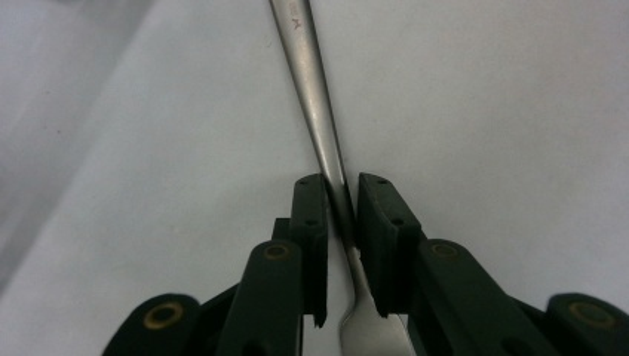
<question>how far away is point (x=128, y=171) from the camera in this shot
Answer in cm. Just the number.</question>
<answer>11.0</answer>
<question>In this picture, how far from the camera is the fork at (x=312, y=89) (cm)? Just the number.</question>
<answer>10.0</answer>
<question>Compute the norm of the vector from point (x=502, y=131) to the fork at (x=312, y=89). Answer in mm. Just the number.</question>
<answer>65</answer>
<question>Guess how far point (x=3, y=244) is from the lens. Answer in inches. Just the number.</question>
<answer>4.4</answer>
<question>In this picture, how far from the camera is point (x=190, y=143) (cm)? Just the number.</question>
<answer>10.9</answer>
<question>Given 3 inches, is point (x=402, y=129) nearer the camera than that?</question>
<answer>No</answer>
